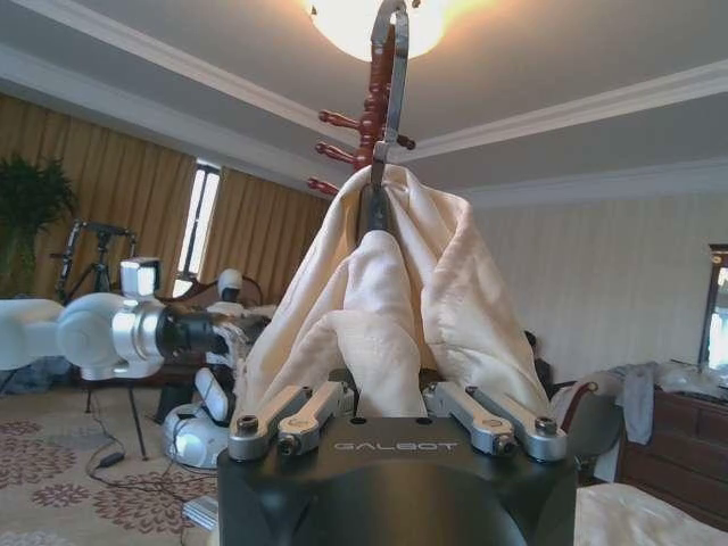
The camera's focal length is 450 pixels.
| point (662, 221) ↔ point (660, 466) distance (metres) | 1.77 |
| point (472, 23) depth (metres) | 2.35 |
| farther object (point (49, 266) | point (643, 415)) | point (49, 266) |
